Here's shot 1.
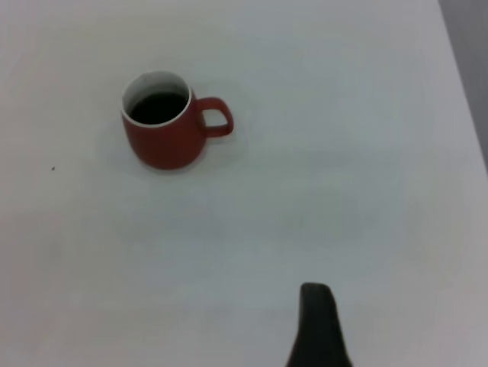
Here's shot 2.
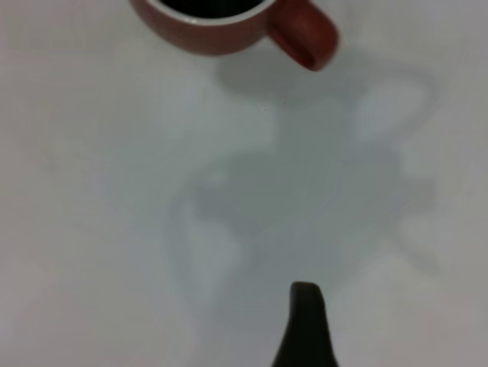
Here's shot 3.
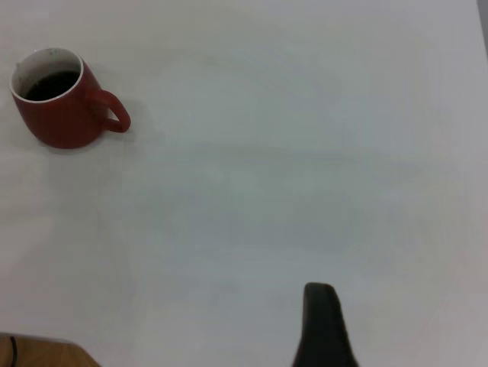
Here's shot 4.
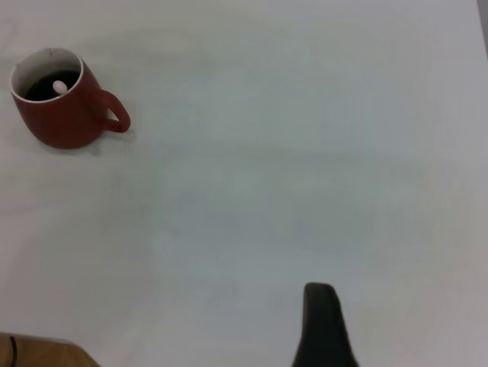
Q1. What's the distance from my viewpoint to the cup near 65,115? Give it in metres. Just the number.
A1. 0.515

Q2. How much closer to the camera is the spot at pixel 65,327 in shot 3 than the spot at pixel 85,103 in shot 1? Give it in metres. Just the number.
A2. 0.170

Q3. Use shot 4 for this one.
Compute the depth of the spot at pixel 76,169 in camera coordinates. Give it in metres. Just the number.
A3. 0.554

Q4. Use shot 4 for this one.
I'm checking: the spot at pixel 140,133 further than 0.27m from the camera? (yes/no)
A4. yes

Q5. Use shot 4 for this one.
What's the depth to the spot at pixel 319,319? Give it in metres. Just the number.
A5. 0.104

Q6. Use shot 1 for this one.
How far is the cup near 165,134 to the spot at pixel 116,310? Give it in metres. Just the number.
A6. 0.195

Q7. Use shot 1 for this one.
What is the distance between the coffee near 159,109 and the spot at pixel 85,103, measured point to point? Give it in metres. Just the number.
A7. 0.131

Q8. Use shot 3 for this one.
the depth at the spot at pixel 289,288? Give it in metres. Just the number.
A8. 0.483

